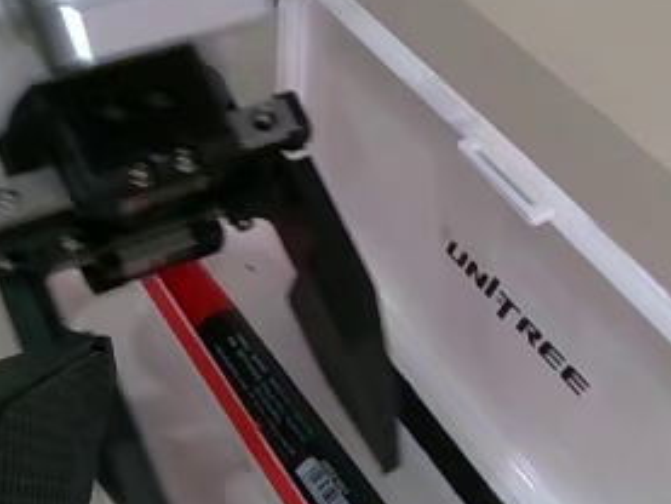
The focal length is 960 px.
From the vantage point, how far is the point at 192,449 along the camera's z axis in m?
0.265

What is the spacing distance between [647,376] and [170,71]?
4.68 inches

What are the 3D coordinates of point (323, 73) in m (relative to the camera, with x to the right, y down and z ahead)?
(-0.003, -0.050, 0.272)

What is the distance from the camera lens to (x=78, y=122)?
0.641 feet

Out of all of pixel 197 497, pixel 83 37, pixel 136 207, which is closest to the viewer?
pixel 83 37

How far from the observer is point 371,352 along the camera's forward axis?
22.0 cm

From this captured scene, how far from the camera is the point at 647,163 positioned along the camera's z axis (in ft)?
1.360

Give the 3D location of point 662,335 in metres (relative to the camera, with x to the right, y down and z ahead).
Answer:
(0.063, 0.016, 0.183)

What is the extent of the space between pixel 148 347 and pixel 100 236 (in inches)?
3.17

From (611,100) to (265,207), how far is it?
0.275 m

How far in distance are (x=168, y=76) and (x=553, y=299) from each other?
9.9 centimetres

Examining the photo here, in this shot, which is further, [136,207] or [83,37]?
[136,207]

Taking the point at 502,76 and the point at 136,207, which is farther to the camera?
the point at 502,76

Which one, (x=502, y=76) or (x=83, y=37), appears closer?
(x=83, y=37)

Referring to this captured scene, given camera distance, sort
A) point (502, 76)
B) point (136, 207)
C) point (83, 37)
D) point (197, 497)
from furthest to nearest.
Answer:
1. point (502, 76)
2. point (197, 497)
3. point (136, 207)
4. point (83, 37)

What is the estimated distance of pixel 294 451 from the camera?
0.248 metres

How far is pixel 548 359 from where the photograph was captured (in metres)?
0.229

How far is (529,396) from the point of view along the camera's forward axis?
241 mm

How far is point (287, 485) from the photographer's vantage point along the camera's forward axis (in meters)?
0.246

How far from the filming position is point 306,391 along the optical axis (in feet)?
0.929

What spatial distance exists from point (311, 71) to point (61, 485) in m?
0.205

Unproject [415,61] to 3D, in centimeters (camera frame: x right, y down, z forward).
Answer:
(1.9, -4.6, 23.0)
